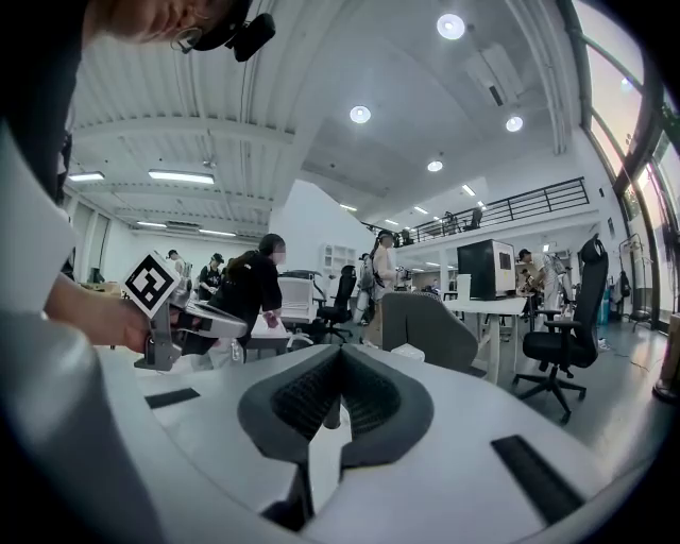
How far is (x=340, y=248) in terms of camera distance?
4375mm

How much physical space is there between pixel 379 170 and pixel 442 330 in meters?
7.049

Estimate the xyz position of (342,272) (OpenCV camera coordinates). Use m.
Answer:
(0.018, 0.087, 2.336)

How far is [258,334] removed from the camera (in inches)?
39.75

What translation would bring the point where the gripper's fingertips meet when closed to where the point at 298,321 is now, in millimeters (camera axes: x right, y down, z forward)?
(-519, 613, 1756)

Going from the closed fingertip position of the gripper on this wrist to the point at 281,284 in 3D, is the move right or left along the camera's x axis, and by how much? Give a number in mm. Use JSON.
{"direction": "left", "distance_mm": 737}

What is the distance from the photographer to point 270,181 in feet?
8.612

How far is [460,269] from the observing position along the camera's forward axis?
1.264 metres

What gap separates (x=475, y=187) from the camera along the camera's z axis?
4749 mm

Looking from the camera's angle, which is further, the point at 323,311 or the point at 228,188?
the point at 228,188

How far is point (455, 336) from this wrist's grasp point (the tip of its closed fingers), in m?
0.519

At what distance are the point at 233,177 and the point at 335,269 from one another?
3053 mm

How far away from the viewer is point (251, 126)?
4.535ft

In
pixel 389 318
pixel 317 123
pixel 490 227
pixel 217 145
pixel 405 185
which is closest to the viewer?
pixel 389 318

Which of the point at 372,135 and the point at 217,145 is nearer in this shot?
the point at 217,145

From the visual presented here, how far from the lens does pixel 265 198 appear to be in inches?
127.71

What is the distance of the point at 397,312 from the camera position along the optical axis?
633mm

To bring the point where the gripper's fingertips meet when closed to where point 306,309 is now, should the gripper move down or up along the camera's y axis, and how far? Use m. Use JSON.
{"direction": "down", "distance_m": 0.487}

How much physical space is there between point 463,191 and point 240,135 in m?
7.640

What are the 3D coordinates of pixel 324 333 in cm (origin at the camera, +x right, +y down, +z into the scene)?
(-28.1, 111.2, 256.9)

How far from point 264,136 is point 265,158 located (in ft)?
2.121

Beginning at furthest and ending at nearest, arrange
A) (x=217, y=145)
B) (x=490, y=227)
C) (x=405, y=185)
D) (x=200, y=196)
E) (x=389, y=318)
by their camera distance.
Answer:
(x=405, y=185) → (x=490, y=227) → (x=200, y=196) → (x=217, y=145) → (x=389, y=318)

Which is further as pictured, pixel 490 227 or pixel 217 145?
pixel 490 227

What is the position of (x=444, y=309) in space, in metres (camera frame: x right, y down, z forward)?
(0.326, 0.137, 0.451)

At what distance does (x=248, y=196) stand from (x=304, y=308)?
287.6 cm

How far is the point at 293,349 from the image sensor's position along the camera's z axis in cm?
185.2

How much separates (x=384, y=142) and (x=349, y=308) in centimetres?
537.1
